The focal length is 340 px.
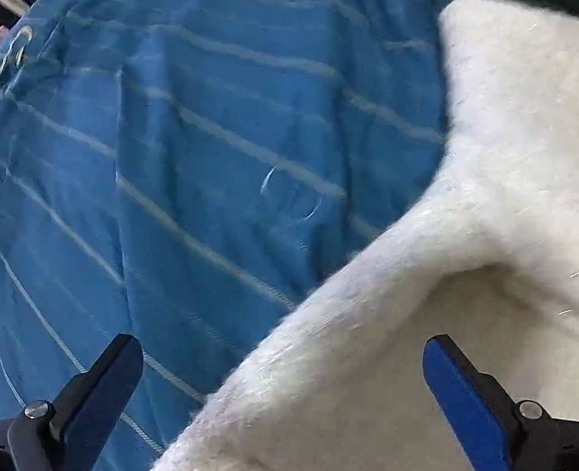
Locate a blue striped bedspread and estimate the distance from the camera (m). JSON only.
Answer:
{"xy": [194, 108], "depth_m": 0.204}

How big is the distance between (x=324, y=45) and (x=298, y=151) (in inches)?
3.29

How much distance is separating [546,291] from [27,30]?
0.602 meters

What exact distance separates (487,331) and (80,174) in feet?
0.878

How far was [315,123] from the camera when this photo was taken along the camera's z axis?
18.5 centimetres

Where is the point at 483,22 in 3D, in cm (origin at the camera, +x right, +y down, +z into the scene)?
(12.6, -13.6, 16.2)

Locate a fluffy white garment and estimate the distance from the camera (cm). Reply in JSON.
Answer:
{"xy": [529, 203], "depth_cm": 13.0}

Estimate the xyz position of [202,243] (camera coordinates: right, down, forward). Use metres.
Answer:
(-0.046, 0.004, 0.178)

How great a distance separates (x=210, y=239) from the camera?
0.178 m

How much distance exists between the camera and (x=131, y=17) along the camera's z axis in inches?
10.06

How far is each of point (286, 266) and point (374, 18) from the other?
0.183 meters

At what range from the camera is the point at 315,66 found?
0.643 ft

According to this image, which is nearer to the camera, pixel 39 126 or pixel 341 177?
pixel 341 177

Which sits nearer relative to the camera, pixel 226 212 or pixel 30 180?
pixel 226 212

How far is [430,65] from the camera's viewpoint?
7.39 inches

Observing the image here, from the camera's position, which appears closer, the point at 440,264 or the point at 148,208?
the point at 440,264

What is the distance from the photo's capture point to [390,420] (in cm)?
13.5

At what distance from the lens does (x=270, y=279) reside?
16.6 cm

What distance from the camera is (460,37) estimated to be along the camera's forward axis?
0.546ft
